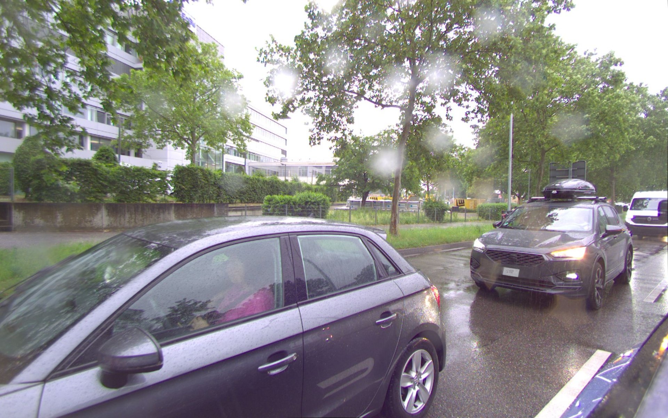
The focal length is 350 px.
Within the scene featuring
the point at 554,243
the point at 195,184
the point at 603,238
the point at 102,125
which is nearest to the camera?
the point at 554,243

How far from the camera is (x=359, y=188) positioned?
33.1 m

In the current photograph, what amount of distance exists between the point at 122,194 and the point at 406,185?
24.6m

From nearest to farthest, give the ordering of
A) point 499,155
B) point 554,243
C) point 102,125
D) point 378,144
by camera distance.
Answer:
1. point 554,243
2. point 499,155
3. point 378,144
4. point 102,125

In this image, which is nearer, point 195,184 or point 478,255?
point 478,255

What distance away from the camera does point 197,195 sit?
59.1ft

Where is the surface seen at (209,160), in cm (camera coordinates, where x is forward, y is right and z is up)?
(6270, -2173, 785)

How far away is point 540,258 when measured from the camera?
5.24 m

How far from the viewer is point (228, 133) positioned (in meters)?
33.3

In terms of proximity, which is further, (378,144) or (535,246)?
(378,144)

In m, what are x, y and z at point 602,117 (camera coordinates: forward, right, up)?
(19.56, 15.43, 4.76)

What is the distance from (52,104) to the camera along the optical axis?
291 inches

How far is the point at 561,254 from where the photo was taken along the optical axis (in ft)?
16.6

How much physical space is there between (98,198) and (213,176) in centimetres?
572

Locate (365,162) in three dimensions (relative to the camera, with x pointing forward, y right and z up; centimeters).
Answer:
(3643, 375, 433)

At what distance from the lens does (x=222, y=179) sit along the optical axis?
20295 mm

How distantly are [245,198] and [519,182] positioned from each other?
38655 mm

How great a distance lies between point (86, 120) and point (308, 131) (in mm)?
44948

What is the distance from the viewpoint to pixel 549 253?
5.02 meters

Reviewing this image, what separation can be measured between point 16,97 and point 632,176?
57.8m

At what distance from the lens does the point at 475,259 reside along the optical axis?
6086mm

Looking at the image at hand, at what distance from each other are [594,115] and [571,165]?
282 inches
